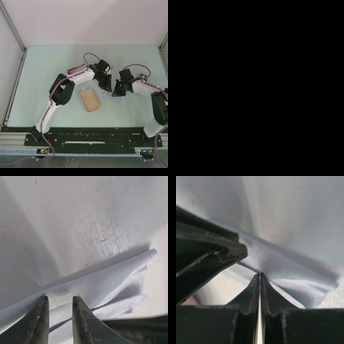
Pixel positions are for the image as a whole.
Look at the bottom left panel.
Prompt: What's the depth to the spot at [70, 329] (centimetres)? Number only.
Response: 18.2

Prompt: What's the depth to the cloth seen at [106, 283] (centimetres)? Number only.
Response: 18.1

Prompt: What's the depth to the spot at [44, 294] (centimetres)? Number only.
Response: 14.7

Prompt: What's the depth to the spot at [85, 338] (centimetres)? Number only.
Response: 8.3

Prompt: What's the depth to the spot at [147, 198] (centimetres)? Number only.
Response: 16.9

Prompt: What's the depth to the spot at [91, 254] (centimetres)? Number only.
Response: 15.9

